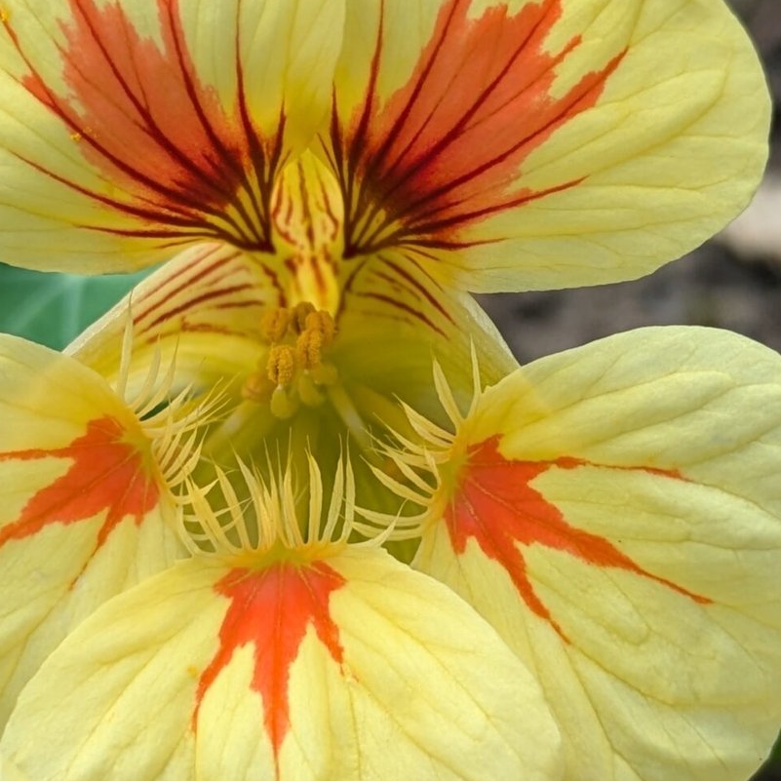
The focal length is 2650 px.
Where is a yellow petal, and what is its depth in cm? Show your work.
Pixel: (282, 761)
Opposite edges: (1, 761), (555, 761)
Apparent size = 555 - 1 = 554 px
Physical size ≈ 2.5 cm
Distance from the camera = focal length × physical size / apparent size = 2650 × 2.5 / 554 = 12.0 cm
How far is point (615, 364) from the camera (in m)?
0.126
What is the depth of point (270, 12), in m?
0.123
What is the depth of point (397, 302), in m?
0.140
